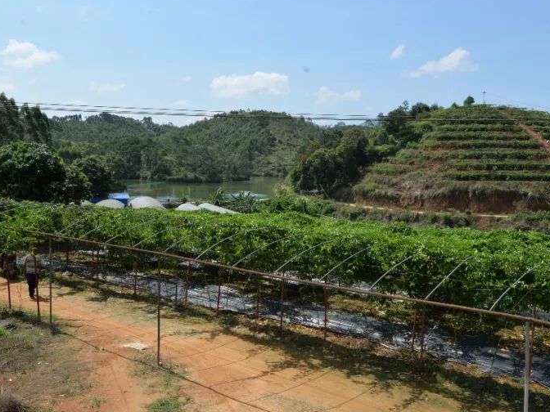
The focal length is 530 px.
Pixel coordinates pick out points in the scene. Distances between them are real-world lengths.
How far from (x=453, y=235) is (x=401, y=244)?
801 centimetres

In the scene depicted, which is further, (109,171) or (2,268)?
(109,171)

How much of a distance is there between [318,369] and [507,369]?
4.14 meters

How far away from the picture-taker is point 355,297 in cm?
1707

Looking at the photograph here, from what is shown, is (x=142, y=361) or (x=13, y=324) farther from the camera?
(x=13, y=324)

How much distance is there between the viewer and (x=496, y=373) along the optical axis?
11589 millimetres

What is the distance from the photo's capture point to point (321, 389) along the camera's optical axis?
10656mm

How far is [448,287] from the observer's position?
1301 centimetres

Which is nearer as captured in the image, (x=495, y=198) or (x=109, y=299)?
(x=109, y=299)

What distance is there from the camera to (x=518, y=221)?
4662 cm

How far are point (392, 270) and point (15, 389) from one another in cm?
884

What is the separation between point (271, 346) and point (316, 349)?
1.13 metres

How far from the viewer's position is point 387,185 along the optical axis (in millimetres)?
60102

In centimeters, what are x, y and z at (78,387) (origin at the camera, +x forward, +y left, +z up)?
(1029, 376, -348)

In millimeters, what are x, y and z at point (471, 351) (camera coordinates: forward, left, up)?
(12547, -4640, -3451)

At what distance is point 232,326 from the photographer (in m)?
14.9

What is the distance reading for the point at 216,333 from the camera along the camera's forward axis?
14.2m

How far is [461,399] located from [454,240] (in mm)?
6940

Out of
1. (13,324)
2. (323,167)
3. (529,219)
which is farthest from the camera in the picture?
(323,167)

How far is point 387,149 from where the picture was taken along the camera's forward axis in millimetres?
68924

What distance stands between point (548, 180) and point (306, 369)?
4859cm

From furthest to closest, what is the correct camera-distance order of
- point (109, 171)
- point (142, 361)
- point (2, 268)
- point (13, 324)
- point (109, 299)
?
1. point (109, 171)
2. point (2, 268)
3. point (109, 299)
4. point (13, 324)
5. point (142, 361)

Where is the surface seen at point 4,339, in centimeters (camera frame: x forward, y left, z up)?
(1264, 638, -315)
